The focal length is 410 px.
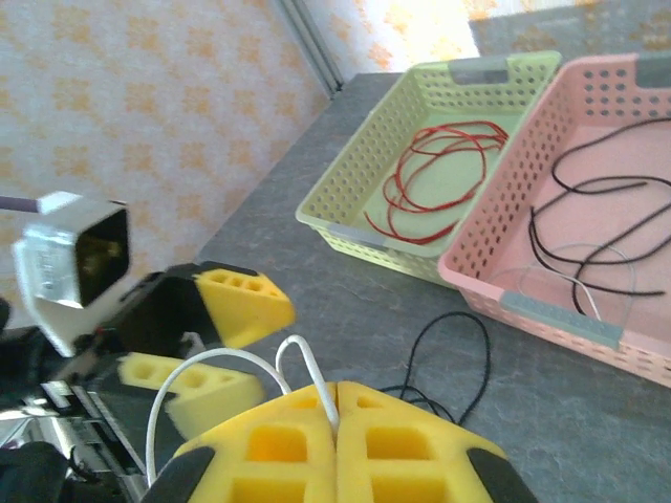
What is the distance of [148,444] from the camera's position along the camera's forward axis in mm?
173

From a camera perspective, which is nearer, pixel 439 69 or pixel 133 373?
pixel 133 373

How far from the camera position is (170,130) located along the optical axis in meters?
0.696

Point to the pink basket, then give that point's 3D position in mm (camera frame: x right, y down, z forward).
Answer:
(556, 315), at (149, 47, 281)

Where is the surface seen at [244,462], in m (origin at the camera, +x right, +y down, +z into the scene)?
(-0.014, 0.032, 0.061)

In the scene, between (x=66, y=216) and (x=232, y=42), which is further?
(x=232, y=42)

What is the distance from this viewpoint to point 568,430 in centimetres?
31.0

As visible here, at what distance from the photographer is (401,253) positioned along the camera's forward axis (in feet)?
1.379

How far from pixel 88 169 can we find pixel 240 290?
526 mm

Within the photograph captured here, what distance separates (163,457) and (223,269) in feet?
0.375

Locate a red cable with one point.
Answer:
(440, 169)

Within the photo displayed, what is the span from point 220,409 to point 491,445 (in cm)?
14.5

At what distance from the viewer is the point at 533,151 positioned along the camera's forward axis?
0.424m

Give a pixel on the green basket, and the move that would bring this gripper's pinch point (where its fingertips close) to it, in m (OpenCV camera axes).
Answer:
[362,236], offset (0.023, -0.047, 0.325)

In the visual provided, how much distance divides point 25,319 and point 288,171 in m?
0.474

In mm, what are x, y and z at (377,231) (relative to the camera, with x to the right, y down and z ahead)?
(49, -22, 528)

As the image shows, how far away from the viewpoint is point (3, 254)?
23.03 inches

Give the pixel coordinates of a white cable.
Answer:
(306, 357)

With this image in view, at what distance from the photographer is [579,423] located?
1.015ft

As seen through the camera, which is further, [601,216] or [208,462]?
[601,216]

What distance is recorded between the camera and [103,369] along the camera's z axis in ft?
0.609
